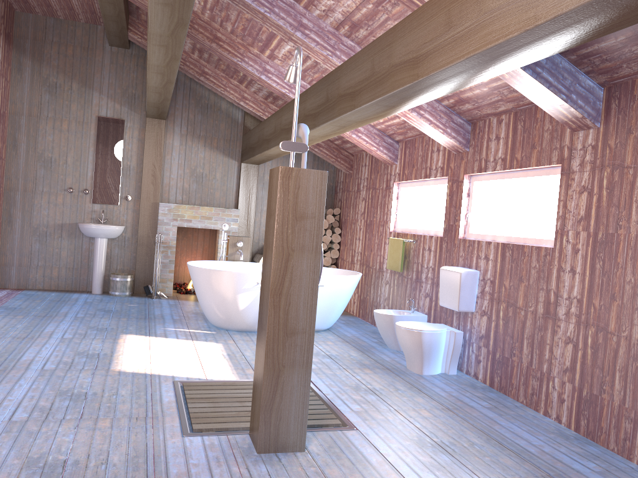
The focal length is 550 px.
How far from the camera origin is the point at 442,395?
4101 millimetres

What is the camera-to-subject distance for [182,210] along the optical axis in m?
7.76

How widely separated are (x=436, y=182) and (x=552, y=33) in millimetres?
3624

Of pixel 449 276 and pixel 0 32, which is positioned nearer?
pixel 449 276

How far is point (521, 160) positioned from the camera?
4.26 m

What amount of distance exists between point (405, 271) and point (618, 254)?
114 inches

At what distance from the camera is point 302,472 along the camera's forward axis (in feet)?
8.76

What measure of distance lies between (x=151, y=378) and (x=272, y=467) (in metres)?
1.60

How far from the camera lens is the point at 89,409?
325cm

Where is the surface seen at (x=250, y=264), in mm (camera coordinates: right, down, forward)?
(-833, 313, 6687)

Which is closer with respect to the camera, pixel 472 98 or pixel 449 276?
pixel 472 98

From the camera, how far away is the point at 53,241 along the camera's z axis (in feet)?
24.5

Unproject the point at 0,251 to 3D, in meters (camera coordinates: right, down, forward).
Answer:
(-4.20, 0.16, 7.29)

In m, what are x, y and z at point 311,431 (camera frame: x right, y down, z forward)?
(-0.04, 1.11, 3.19)

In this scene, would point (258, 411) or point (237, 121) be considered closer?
point (258, 411)

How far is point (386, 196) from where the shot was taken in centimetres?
669

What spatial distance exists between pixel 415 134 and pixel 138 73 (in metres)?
4.14

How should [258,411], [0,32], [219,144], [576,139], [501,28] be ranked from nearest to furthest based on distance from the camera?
[501,28] < [258,411] < [576,139] < [0,32] < [219,144]

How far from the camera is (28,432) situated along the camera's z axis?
2.86m

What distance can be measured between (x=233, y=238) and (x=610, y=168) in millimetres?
4367

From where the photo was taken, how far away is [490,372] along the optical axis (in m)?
4.45

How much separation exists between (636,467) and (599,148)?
1.90m

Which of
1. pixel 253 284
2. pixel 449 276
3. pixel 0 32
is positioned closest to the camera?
pixel 449 276
